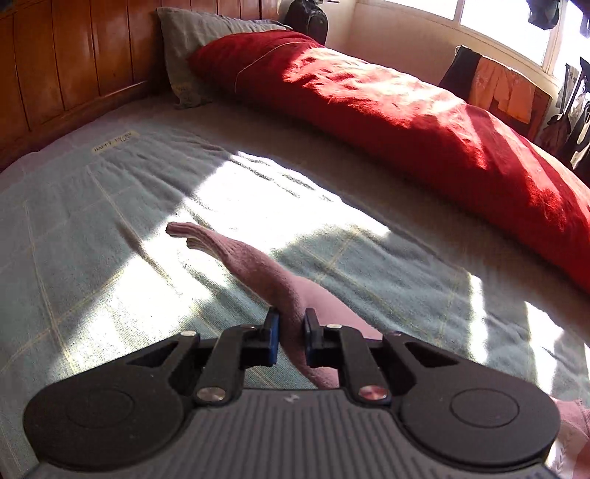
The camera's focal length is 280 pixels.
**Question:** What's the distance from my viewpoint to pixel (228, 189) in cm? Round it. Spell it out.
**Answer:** Thirty-one centimetres.

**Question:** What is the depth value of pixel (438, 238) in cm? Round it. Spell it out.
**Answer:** Thirty-four centimetres.

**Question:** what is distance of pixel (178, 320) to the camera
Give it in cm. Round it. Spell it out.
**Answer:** Twenty-one centimetres.

